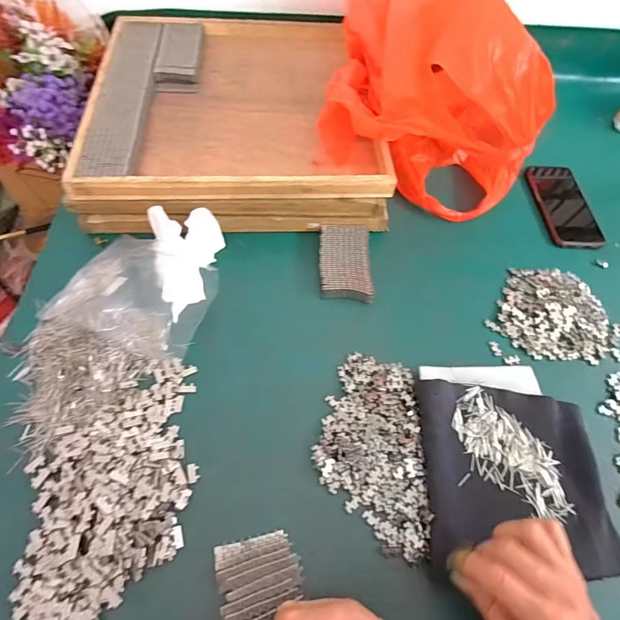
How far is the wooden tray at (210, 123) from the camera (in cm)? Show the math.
Edge pixels: (63, 174), (395, 176)
Actual size ~ 48.1 cm
Size in pixels = sqrt((395 - 63)**2 + (176 - 174)**2) = 332 px
Focal length ~ 400 px
Distance = focal length * actual size / size in pixels = 400 * 48.1 / 332 = 58.0 cm
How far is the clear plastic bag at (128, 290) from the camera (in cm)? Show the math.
Edge pixels: (38, 316), (218, 274)
Actual size ~ 21.6 cm
Size in pixels = sqrt((218 - 38)**2 + (316 - 274)**2) = 185 px
Distance = focal length * actual size / size in pixels = 400 * 21.6 / 185 = 46.7 cm
